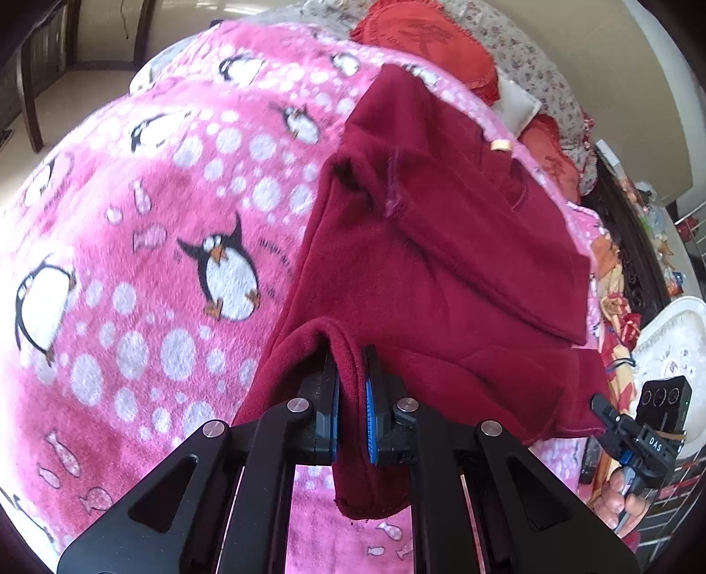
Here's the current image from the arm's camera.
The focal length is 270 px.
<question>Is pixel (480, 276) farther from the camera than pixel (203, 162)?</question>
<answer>Yep.</answer>
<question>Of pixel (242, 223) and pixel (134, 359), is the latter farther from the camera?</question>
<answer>Nope.</answer>
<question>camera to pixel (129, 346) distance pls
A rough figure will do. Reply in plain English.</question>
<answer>I'd say 9 cm.</answer>
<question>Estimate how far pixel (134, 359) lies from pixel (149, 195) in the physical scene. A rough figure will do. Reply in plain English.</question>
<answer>Estimated: 9 cm.</answer>
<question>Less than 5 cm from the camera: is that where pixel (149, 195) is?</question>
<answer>Nope.</answer>
